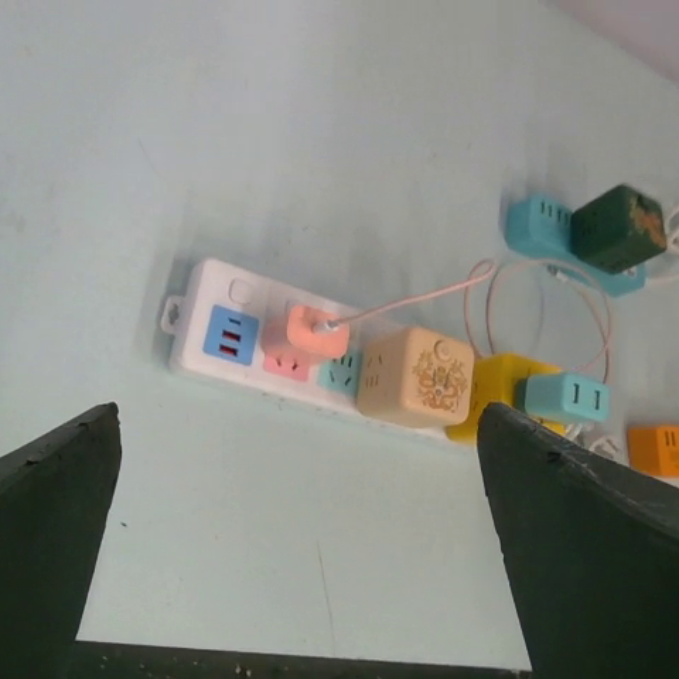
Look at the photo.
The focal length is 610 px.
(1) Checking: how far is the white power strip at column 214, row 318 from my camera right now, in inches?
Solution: 15.8 in or so.
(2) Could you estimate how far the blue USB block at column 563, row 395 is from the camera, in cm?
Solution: Roughly 38.1 cm.
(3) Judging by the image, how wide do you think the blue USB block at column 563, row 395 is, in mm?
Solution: About 32 mm across.
